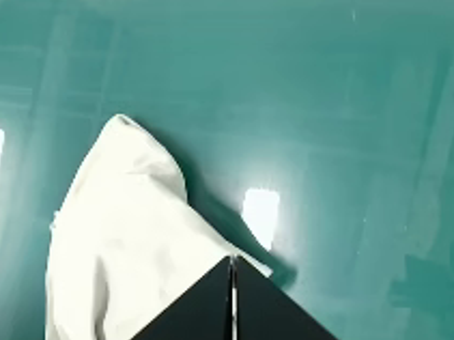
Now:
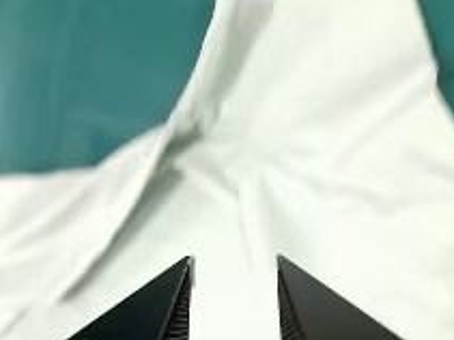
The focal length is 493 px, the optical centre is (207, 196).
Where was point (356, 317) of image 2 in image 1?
on the gripper
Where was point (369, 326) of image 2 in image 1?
on the gripper
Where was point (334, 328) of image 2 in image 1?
on the gripper
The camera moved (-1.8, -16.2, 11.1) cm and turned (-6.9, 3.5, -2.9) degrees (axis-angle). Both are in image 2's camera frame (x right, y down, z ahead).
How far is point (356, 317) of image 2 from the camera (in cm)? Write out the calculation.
Same point in image 1: it moves with the camera, so can't triangulate
Depth by eye ≈ 12.2 cm
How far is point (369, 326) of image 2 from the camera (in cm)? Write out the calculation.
Same point in image 1: it moves with the camera, so can't triangulate
Depth by eye ≈ 11.8 cm
